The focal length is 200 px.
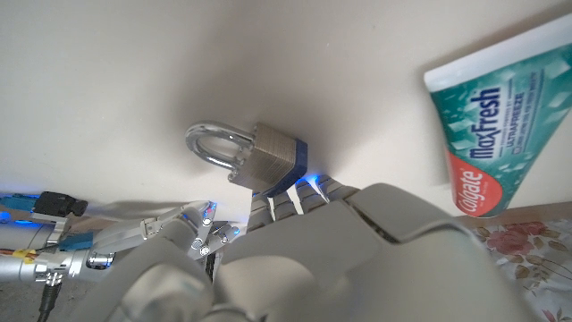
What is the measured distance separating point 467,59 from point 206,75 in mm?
106

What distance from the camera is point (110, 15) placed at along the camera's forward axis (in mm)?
69

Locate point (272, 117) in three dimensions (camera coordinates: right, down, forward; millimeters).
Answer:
(-5, -24, 111)

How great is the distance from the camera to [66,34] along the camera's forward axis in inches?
2.93

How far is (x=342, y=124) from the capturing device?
11.8 cm

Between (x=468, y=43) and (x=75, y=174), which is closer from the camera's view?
(x=468, y=43)

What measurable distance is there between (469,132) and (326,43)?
0.273 ft

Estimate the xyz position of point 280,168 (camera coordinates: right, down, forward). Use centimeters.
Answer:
(-0.1, 0.2, 11.8)

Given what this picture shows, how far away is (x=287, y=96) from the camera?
9.9 centimetres

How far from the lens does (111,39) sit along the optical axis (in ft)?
0.249

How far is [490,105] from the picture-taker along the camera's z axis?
0.086 metres

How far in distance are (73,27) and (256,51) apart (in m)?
0.066

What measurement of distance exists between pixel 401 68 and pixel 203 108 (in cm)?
9.5

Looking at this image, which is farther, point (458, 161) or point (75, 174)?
point (75, 174)

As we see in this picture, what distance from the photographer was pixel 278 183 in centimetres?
12.7

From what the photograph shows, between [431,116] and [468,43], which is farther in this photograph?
[431,116]

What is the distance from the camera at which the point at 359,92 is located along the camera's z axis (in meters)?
0.097

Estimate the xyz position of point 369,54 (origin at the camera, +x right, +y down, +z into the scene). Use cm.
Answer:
(3.6, -4.1, 8.1)

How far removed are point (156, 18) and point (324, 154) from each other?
113 mm

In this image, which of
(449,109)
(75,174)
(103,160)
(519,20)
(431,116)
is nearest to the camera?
(519,20)

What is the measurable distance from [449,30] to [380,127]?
0.172 ft

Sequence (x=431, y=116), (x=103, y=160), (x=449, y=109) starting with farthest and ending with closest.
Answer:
(x=103, y=160)
(x=431, y=116)
(x=449, y=109)

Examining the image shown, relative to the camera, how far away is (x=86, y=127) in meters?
0.117
